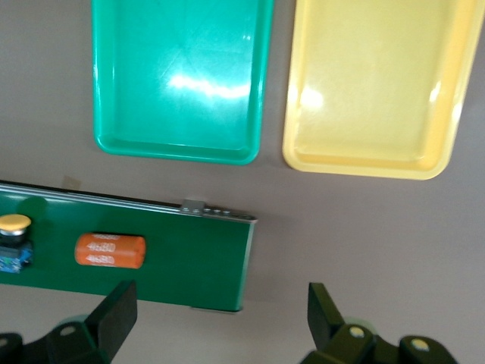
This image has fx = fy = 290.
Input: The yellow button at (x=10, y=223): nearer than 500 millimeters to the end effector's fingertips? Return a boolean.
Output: True
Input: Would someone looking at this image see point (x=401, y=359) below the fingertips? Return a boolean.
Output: True
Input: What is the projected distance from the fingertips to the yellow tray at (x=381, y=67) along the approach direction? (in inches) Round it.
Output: 12 inches
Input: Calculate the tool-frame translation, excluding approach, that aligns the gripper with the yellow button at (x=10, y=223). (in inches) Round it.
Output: 13 inches to the left, 1 inch down
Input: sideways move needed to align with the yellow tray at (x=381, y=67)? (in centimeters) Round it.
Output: 23 centimeters to the right
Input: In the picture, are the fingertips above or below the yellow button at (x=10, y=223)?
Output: Below
